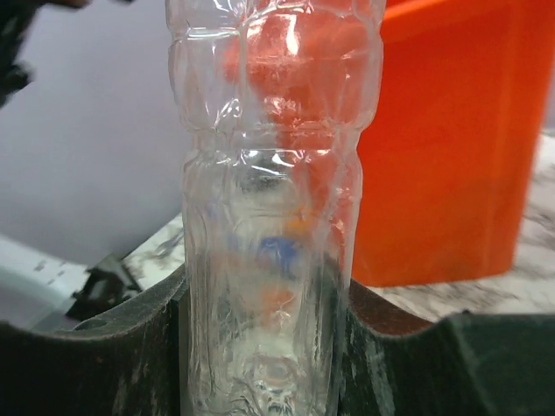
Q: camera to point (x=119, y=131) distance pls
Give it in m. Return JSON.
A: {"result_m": 0.779}
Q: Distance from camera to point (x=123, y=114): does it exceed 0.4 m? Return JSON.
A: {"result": true}
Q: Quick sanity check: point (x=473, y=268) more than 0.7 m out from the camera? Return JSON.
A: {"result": false}
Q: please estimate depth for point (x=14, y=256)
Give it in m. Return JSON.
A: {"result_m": 0.500}
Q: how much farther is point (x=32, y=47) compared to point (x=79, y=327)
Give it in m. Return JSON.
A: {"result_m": 0.565}
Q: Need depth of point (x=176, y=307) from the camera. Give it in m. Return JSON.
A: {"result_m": 0.089}
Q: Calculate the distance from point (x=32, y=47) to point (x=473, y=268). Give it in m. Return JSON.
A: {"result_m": 0.833}
